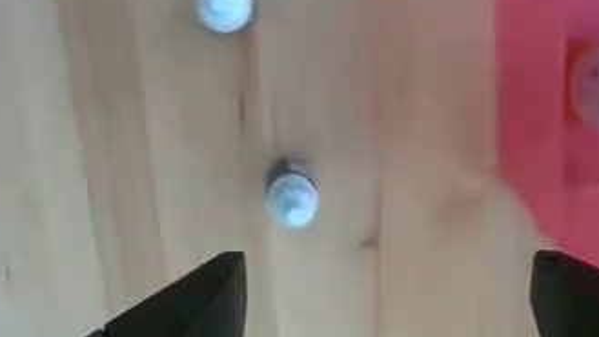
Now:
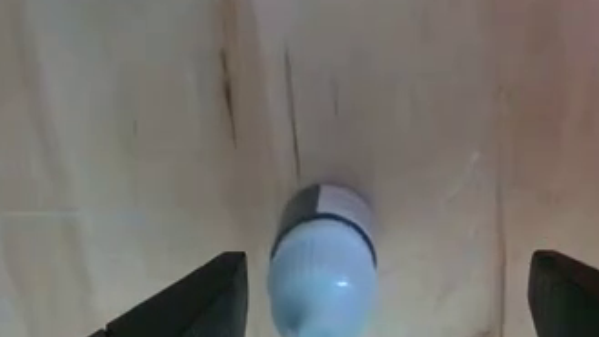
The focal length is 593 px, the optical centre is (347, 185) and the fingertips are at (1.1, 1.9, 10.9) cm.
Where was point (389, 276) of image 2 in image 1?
[319, 206]
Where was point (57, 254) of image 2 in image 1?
[139, 190]
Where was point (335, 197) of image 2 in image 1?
[297, 162]
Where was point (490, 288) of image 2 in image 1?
[372, 213]
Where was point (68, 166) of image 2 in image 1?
[153, 145]
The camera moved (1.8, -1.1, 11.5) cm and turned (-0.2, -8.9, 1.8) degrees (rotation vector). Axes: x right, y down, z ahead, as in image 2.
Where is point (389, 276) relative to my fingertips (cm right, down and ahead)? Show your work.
Same point in image 1: (319, 206)
Lens distortion: small
Corrected for the turn = (319, 206) rotated by (0.2, 8.9, -1.8) degrees = (412, 203)
Shift in y = 203 - 276 = -73 px
Pixels from centre = 203 - 185 = 18 px
Depth = (focal length · move down - pixels from centre · move ahead) / shift = (593 · (-1.1) - 18 · 11.5) / (-73) = (-652.3 - 207) / (-73) = -859.3 / (-73) = 11.8 cm
Right of the camera = (x - centre x) · depth / focal length = (389 - 347) · 11.8 / 593 = 0.8 cm
Down from the camera = (y - centre y) · depth / focal length = (276 - 185) · 11.8 / 593 = 1.8 cm
From the fingertips = (right, down, depth) - fingertips = (0.8, 1.8, 11.8) - (1.1, 1.9, 10.9) = (-0.3, -0.1, 0.9) cm
If I closed now, would that point be between the fingertips? maybe
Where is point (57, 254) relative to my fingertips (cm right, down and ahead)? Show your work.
Same point in image 1: (139, 190)
Lens distortion: small
Corrected for the turn = (139, 190) rotated by (0.2, 8.9, -1.8) degrees = (238, 193)
Shift in x = 238 - 57 = 181 px
Pixels from centre = 238 - 347 = -109 px
Depth = (focal length · move right - pixels from centre · move ahead) / shift = (593 · 1.8 - (-109) · 11.5) / 181 = (1067.4 - (-1253.5)) / 181 = 2320.9 / 181 = 12.8 cm
Right of the camera = (x - centre x) · depth / focal length = (57 - 347) · 12.8 / 593 = -6.3 cm
Down from the camera = (y - centre y) · depth / focal length = (254 - 185) · 12.8 / 593 = 1.5 cm
From the fingertips = (right, down, depth) - fingertips = (-6.3, 1.5, 12.8) - (1.1, 1.9, 10.9) = (-7.4, -0.4, 1.9) cm
If I closed now, would that point be between the fingertips? no
